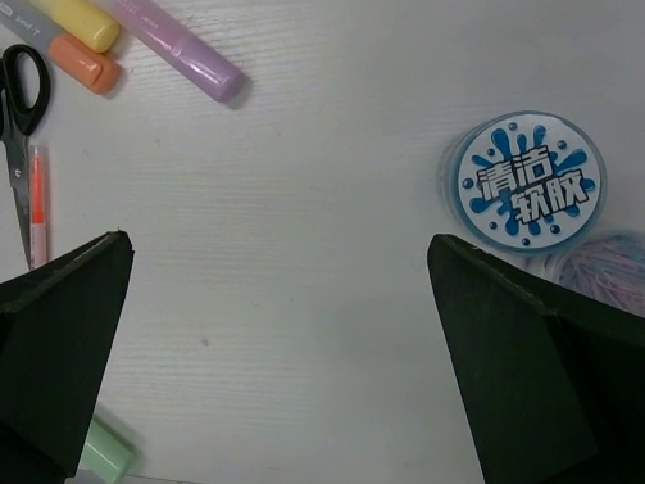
If someone said the camera shows the blue printed lid on the gripper's right, would you disagree or agree?
agree
Which way should the wrist camera pan, left or right, to bring the blue printed lid to the middle of the image?
right
